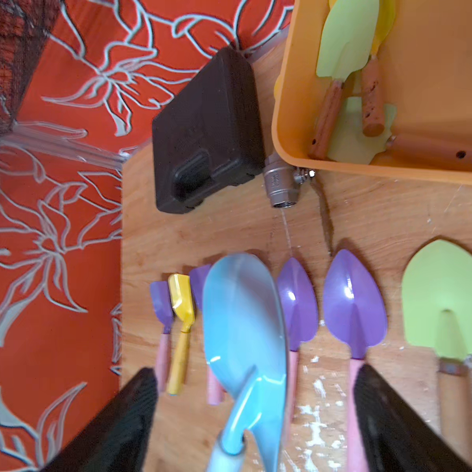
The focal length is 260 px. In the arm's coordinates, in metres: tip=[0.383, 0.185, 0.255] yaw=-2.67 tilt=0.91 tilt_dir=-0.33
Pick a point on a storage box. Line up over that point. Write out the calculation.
Storage box: pixel (460, 177)
Where the gripper would land: (412, 311)
Offset right in the picture ≈ 0.052 m
Offset up in the picture ≈ 0.100 m
Picture right, in the arm's axes = (cos(yaw), sin(yaw)) = (cos(-2.67), sin(-2.67)) = (-0.891, -0.454)
Picture up, in the arm's axes = (-sin(yaw), cos(yaw)) = (0.454, -0.891)
Move = offset right × picture right + offset up × picture up = 0.052 × (-0.891, -0.454) + 0.100 × (0.454, -0.891) = (-0.001, -0.113) m
Goal = tip + move = (0.383, 0.185) + (-0.001, -0.113) = (0.382, 0.072) m
Length of the move = √((-0.001)² + (-0.113)²) = 0.113 m
Lined up before moving (within 0.02 m)? 0.113 ≥ 0.02, so no
